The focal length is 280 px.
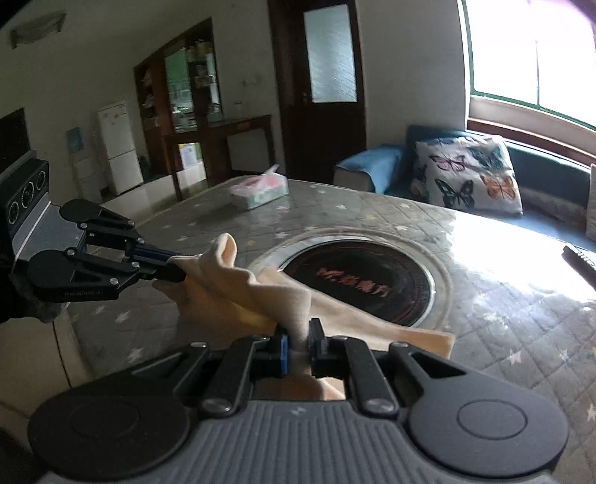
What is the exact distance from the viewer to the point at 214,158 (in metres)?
2.993

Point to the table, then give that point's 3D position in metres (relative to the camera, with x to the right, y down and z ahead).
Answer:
[484, 298], at (0.269, 0.058, 0.330)

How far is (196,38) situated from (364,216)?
338.6 centimetres

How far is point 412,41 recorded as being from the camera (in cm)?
136.4

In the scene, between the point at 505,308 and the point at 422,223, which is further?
the point at 422,223

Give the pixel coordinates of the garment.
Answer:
(261, 294)

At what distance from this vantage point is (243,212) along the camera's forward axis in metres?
0.643

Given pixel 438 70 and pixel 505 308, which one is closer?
pixel 505 308

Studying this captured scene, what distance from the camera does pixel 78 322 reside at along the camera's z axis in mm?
352

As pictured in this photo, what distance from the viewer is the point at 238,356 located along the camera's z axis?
0.265 ft

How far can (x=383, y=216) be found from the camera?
565 mm

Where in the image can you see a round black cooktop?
(365, 283)

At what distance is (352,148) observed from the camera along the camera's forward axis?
2227 mm

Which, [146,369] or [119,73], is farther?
[119,73]

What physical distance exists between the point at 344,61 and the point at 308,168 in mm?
1118

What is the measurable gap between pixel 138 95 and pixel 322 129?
134.13 inches

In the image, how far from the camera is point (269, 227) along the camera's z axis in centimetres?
56.6

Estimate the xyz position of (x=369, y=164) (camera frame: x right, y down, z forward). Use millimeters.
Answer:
(374, -492, 1367)

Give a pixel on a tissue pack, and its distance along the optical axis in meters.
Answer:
(261, 190), 0.634 meters

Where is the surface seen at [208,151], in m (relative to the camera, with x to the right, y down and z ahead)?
(-1.056, -1.250, 2.962)

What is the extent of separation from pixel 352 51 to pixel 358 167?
3.880 feet
